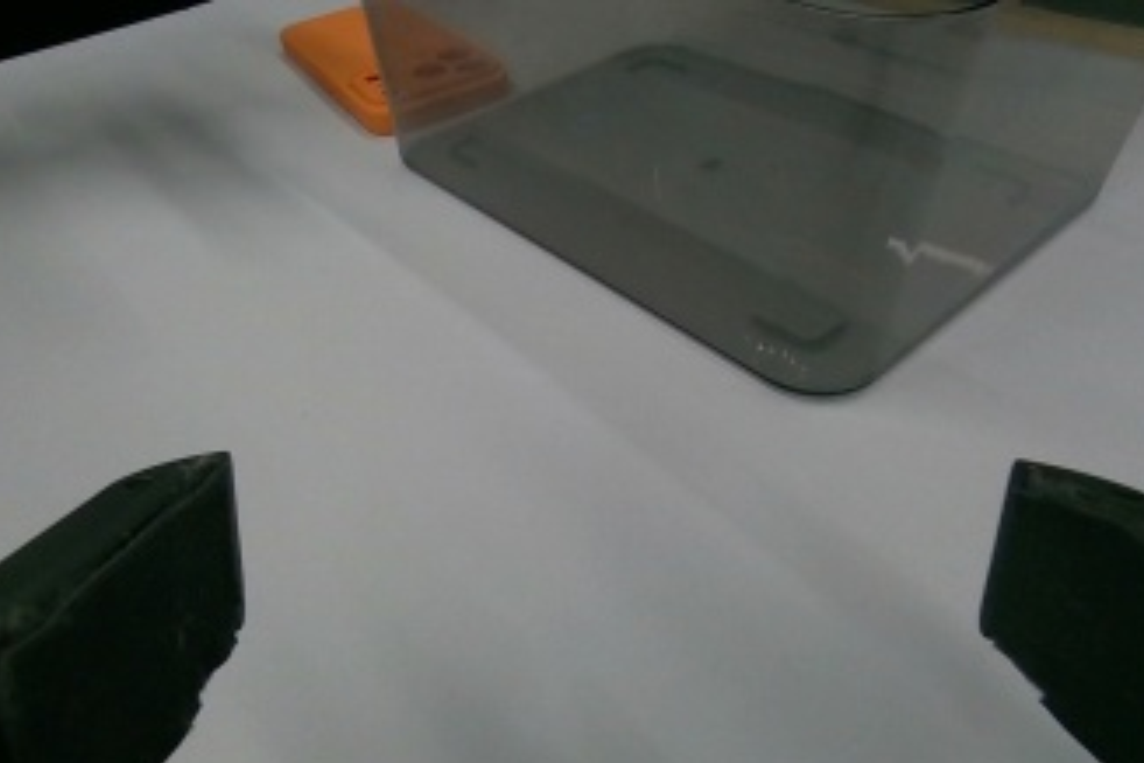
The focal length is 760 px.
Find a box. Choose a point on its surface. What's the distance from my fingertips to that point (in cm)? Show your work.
Where the fingertips would meet: pixel (594, 464), depth ~ 11.2 cm
Box: pixel (844, 106), depth ~ 15.5 cm
Ahead = object depth - fingertip depth = 15.5 - 11.2 = 4.3 cm
Right of the fingertips ~ 5.5 cm
Down from the fingertips ~ -7.1 cm
Distance = sqrt(ahead**2 + right**2 + down**2) = sqrt(4.3**2 + 5.5**2 + (-7.1)**2) = 10.0 cm
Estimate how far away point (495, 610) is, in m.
0.173
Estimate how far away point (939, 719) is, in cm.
14.6
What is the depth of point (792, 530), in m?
0.180
